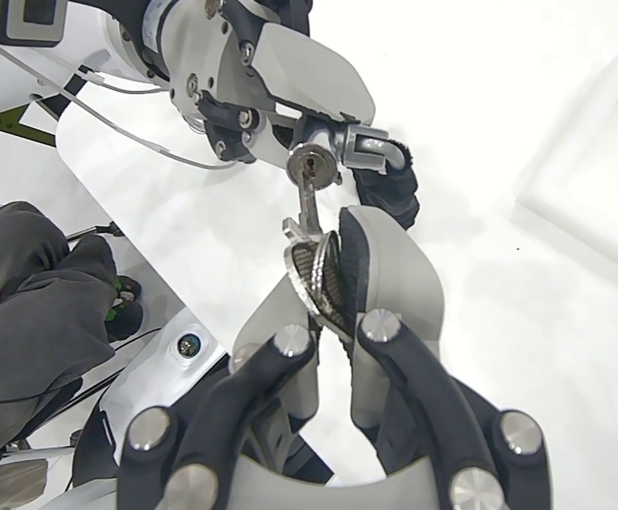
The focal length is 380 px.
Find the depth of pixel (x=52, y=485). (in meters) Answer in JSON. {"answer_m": 1.234}
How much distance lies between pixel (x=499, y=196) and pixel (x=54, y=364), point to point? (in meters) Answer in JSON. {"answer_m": 0.723}
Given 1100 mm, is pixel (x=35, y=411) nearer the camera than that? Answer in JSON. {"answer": true}
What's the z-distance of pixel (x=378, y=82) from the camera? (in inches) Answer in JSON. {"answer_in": 16.0}
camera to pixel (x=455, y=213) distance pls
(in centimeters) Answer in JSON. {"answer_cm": 38.5}
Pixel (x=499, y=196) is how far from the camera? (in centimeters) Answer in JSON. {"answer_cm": 37.3}
